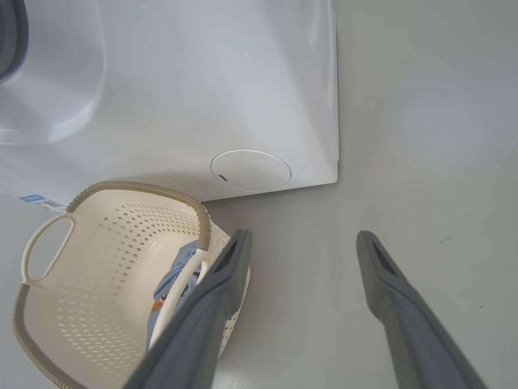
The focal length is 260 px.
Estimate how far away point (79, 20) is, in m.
0.196
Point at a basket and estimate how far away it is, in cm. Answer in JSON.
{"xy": [83, 306], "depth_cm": 39.5}
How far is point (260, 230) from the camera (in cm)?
40.4
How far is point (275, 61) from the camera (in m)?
0.208
